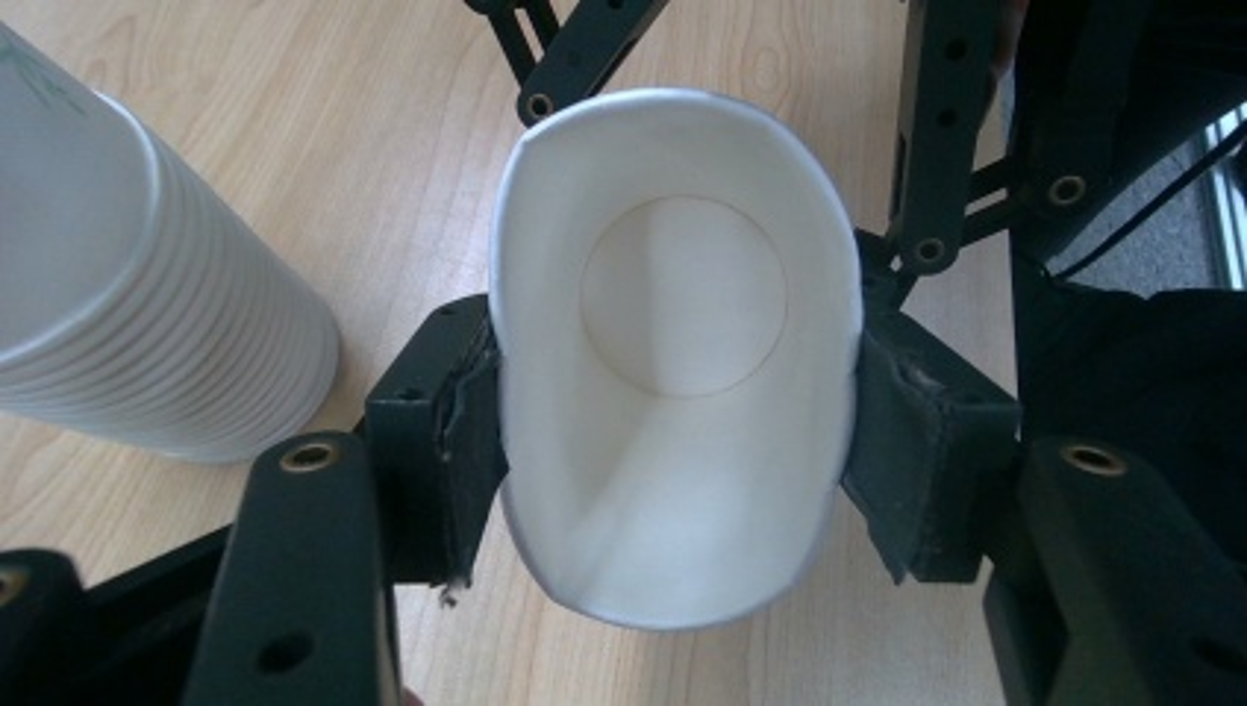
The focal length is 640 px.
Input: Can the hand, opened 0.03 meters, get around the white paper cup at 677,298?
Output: No
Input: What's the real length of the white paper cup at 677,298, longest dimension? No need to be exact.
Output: Roughly 0.08 meters
